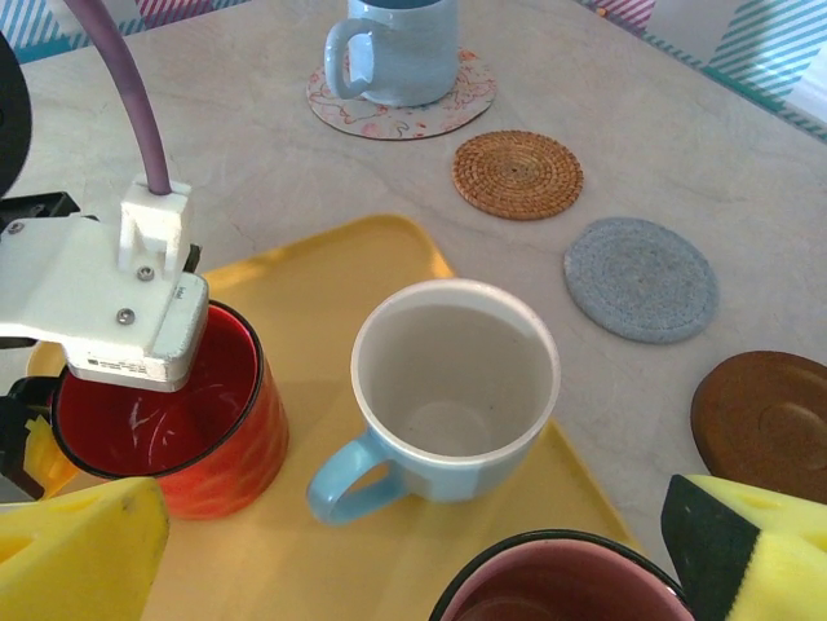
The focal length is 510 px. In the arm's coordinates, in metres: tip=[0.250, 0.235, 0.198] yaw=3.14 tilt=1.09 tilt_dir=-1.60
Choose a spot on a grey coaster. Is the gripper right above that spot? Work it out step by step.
Grey coaster: pixel (638, 278)
Where the gripper would land: (402, 613)
Offset right in the picture ≈ 0.164 m
Offset up in the picture ≈ 0.198 m
Picture right, in the arm's axes = (cos(yaw), sin(yaw)) = (cos(3.14), sin(3.14)) = (-1.000, 0.002)
Picture up, in the arm's axes = (-sin(yaw), cos(yaw)) = (-0.002, -1.000)
Move = offset right * picture right + offset up * picture up = 0.164 * (-1.000, 0.002) + 0.198 * (-0.002, -1.000) = (-0.164, -0.198) m
New position = tip + move = (0.250, 0.235) + (-0.164, -0.198) = (0.086, 0.037) m
Length of the move = sqrt((-0.164)^2 + (-0.198)^2) = 0.257 m
Lined up (within 0.02 m)? 0.257 >= 0.02, so no
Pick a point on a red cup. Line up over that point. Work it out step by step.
Red cup: pixel (211, 466)
Where the gripper would land: (402, 613)
Offset right in the picture ≈ -0.079 m
Offset up in the picture ≈ 0.045 m
Picture right, in the arm's axes = (cos(yaw), sin(yaw)) = (cos(3.14), sin(3.14)) = (-1.000, 0.002)
Picture up, in the arm's axes = (-sin(yaw), cos(yaw)) = (-0.002, -1.000)
Move = offset right * picture right + offset up * picture up = -0.079 * (-1.000, 0.002) + 0.045 * (-0.002, -1.000) = (0.079, -0.045) m
New position = tip + move = (0.250, 0.235) + (0.079, -0.045) = (0.329, 0.190) m
Length of the move = sqrt(0.079^2 + (-0.045)^2) = 0.091 m
Lined up before moving (within 0.02 m)? 0.091 >= 0.02, so no
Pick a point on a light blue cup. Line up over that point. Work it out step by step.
Light blue cup: pixel (403, 42)
Where the gripper would land: (402, 613)
Offset right in the picture ≈ 0.000 m
Offset up in the picture ≈ 0.403 m
Picture right, in the arm's axes = (cos(yaw), sin(yaw)) = (cos(3.14), sin(3.14)) = (-1.000, 0.002)
Picture up, in the arm's axes = (-sin(yaw), cos(yaw)) = (-0.002, -1.000)
Move = offset right * picture right + offset up * picture up = 0.000 * (-1.000, 0.002) + 0.403 * (-0.002, -1.000) = (-0.001, -0.403) m
New position = tip + move = (0.250, 0.235) + (-0.001, -0.403) = (0.249, -0.168) m
Length of the move = sqrt((-0.001)^2 + (-0.403)^2) = 0.403 m
Lined up before moving (within 0.02 m)? 0.403 >= 0.02, so no
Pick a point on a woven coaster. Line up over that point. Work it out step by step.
Woven coaster: pixel (514, 175)
Where the gripper would land: (402, 613)
Offset right in the picture ≈ 0.092 m
Offset up in the picture ≈ 0.308 m
Picture right, in the arm's axes = (cos(yaw), sin(yaw)) = (cos(3.14), sin(3.14)) = (-1.000, 0.002)
Picture up, in the arm's axes = (-sin(yaw), cos(yaw)) = (-0.002, -1.000)
Move = offset right * picture right + offset up * picture up = 0.092 * (-1.000, 0.002) + 0.308 * (-0.002, -1.000) = (-0.093, -0.308) m
New position = tip + move = (0.250, 0.235) + (-0.093, -0.308) = (0.157, -0.073) m
Length of the move = sqrt((-0.093)^2 + (-0.308)^2) = 0.322 m
Lined up before moving (within 0.02 m)? 0.322 >= 0.02, so no
